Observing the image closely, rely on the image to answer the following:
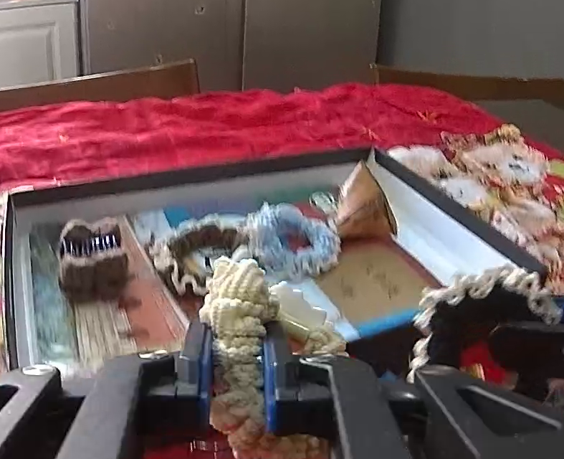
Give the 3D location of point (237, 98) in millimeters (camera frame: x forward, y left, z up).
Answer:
(671, 56, 168)

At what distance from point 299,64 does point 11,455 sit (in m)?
1.601

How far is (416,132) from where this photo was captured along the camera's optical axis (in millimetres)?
623

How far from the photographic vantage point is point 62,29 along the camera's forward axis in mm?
1567

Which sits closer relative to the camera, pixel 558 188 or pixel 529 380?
pixel 529 380

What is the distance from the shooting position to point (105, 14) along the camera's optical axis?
4.242ft

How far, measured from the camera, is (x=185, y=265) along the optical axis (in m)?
0.349

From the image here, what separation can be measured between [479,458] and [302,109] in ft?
2.068

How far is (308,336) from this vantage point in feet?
0.540

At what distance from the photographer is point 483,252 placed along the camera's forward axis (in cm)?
37.3

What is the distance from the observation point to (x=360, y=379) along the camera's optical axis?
0.099 meters

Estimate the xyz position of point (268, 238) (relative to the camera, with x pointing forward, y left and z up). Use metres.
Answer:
(0.360, 0.009, -0.006)

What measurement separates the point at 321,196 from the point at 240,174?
7.2cm

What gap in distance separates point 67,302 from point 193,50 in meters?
1.261

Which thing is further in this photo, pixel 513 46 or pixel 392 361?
pixel 513 46

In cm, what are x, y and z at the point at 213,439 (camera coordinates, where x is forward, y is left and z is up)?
(24.1, 3.1, -10.2)

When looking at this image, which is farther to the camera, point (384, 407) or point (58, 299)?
point (58, 299)

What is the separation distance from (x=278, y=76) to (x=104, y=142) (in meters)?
1.125

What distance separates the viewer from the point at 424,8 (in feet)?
4.897

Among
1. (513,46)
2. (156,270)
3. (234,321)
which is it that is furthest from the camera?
(513,46)

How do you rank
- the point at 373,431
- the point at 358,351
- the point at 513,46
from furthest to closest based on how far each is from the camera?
1. the point at 513,46
2. the point at 358,351
3. the point at 373,431

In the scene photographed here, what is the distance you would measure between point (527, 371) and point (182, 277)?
218mm

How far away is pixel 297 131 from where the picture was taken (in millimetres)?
600
